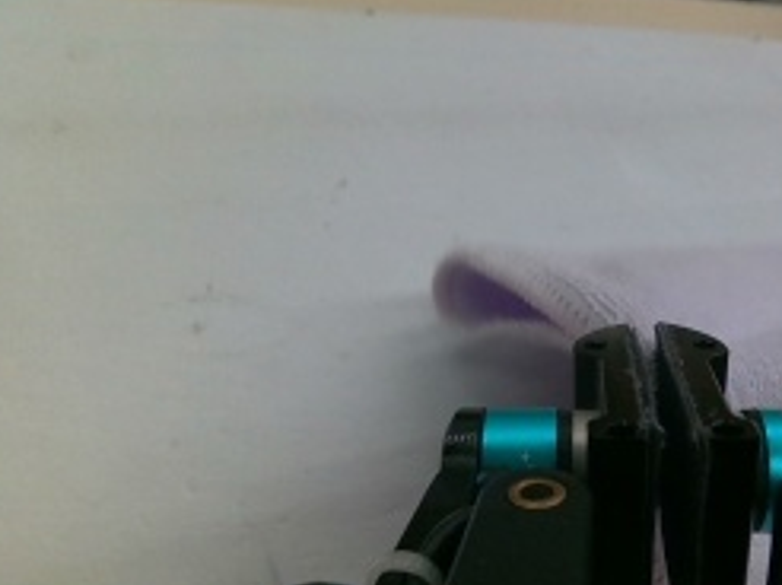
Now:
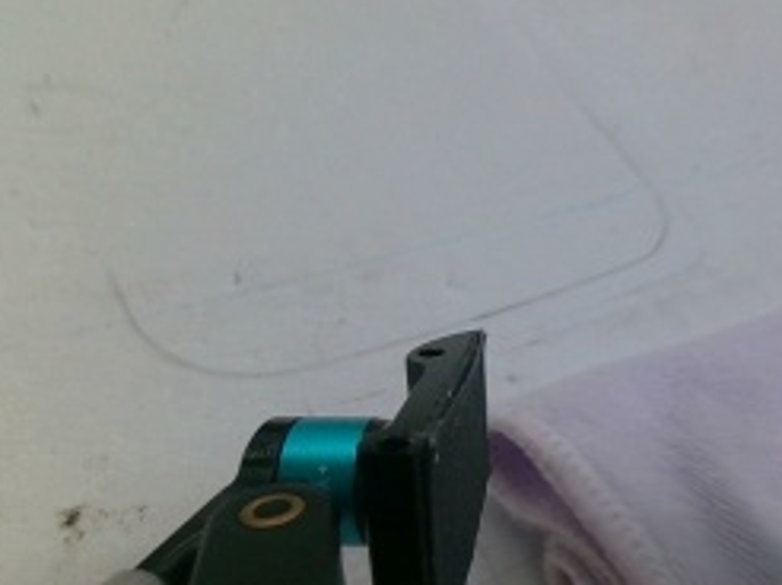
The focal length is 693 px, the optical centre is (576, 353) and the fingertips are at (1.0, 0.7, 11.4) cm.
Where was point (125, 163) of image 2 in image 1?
[284, 399]
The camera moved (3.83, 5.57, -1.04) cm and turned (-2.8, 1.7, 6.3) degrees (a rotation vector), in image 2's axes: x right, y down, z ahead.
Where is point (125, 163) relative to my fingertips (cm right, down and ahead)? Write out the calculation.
Same point in image 1: (284, 399)
Lens distortion: small
With the camera's turn undone = (284, 399) rotated by (2.8, -1.7, -6.3) degrees = (266, 399)
Disparity in y = 399 − 163 = 236 px
Pixels from centre = 399 − 353 = 46 px
Depth = (focal length × move down − pixels from centre × move ahead) ÷ disparity = (693 × 5.57 − 46 × (-1.04)) ÷ 236 = (3860.01 − (-47.84)) ÷ 236 = 3907.85 ÷ 236 = 16.6 cm
Right of the camera = (x − centre x) × depth ÷ focal length = (125 − 576) × 16.6 ÷ 693 = -10.8 cm
Down from the camera = (y − centre y) × depth ÷ focal length = (163 − 353) × 16.6 ÷ 693 = -4.6 cm
From the fingertips = (right, down, depth) − fingertips = (-10.8, -4.6, 16.6) − (1.0, 0.7, 11.4) = (-11.8, -5.3, 5.2) cm
Between the fingers? no
